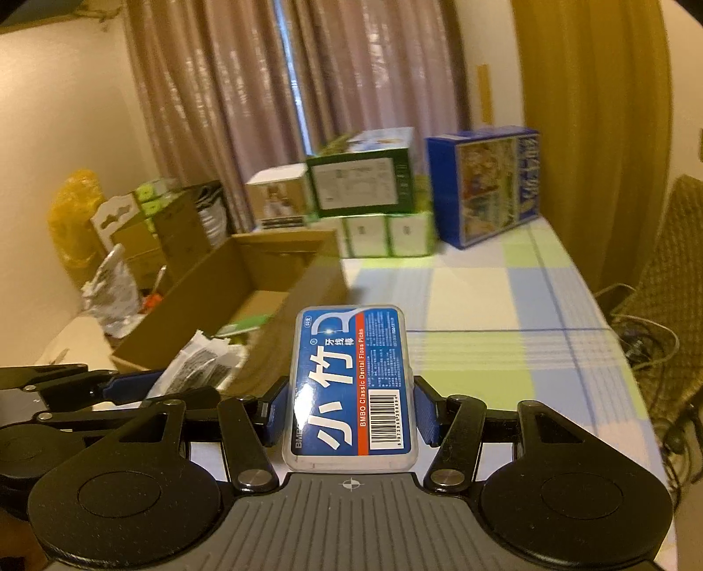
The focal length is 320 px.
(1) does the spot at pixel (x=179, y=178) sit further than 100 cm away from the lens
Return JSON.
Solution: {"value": true}
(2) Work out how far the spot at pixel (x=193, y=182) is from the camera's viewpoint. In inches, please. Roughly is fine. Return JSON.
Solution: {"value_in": 71}
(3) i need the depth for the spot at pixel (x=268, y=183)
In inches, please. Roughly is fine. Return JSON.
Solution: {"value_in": 26}
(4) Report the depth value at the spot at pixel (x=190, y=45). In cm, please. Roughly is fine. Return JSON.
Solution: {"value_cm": 120}
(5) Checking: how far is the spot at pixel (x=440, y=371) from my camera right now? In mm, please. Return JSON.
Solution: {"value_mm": 421}
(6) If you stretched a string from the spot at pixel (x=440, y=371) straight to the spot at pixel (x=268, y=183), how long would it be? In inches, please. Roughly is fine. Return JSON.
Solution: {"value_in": 20}
